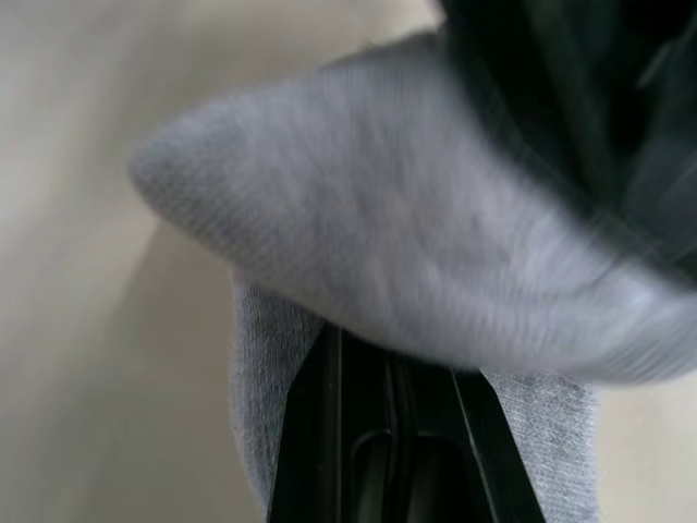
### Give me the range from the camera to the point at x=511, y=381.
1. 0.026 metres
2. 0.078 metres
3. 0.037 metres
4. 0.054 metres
2.

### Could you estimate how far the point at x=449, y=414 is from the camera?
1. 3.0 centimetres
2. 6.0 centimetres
2.

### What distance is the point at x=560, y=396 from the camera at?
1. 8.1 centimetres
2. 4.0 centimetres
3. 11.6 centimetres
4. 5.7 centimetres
1.

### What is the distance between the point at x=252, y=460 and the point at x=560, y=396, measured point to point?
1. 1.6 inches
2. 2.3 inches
2.

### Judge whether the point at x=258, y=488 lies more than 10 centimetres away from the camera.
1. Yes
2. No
2.

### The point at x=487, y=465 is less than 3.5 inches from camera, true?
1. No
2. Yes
2.

